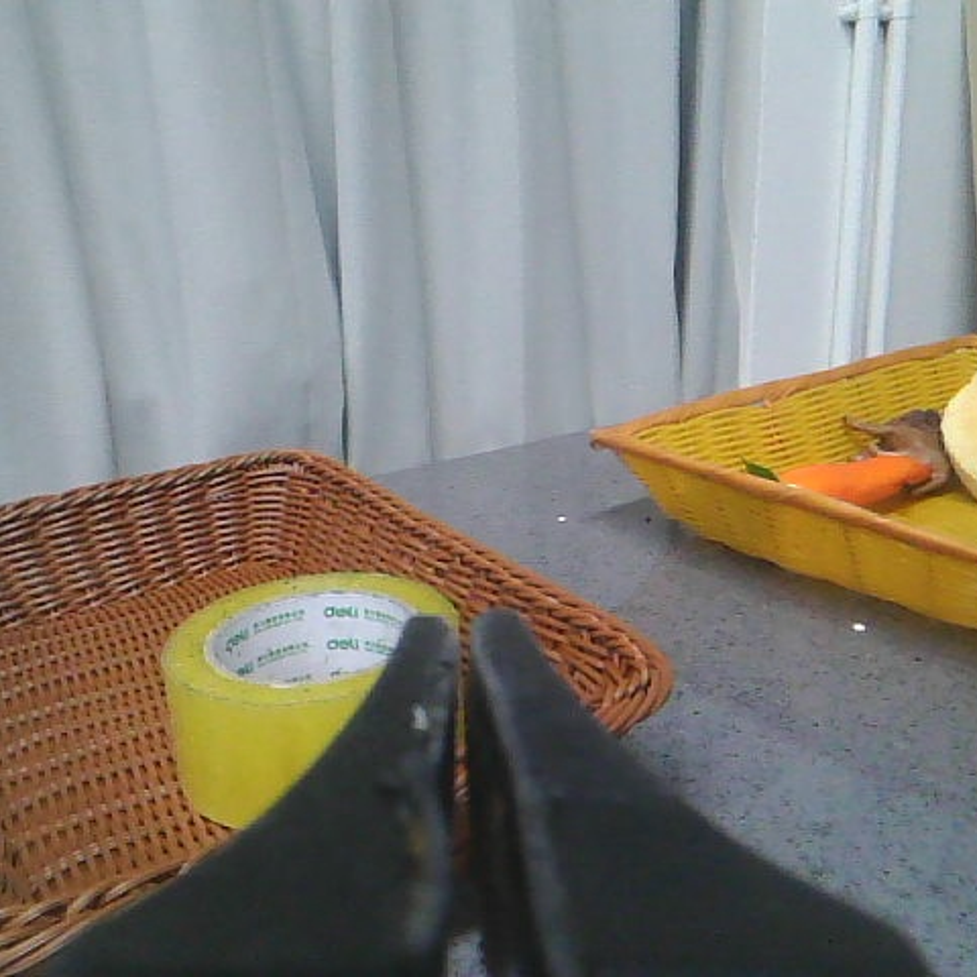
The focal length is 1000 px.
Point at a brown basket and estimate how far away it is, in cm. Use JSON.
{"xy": [27, 805], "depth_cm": 36.9}
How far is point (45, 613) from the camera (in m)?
0.52
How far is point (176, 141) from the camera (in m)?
0.63
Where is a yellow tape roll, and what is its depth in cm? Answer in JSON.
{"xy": [271, 666], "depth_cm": 41.2}
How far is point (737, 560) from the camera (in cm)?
58.3
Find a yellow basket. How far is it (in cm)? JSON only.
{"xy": [949, 558], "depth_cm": 43.9}
